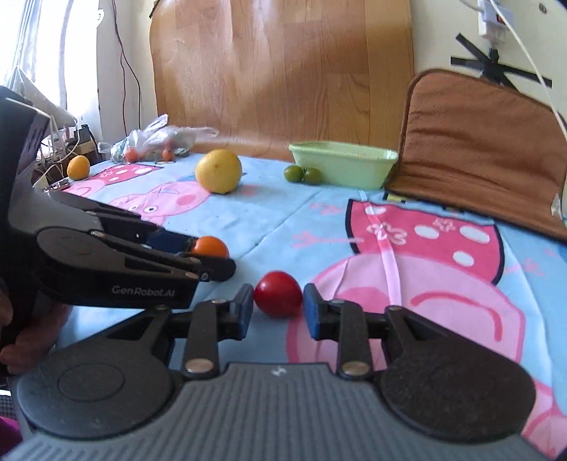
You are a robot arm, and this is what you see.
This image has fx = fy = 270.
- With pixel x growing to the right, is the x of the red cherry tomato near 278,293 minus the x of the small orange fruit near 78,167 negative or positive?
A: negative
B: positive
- B
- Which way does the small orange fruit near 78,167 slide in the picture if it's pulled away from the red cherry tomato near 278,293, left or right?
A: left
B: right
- A
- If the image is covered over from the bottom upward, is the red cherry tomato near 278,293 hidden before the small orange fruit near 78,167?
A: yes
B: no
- A
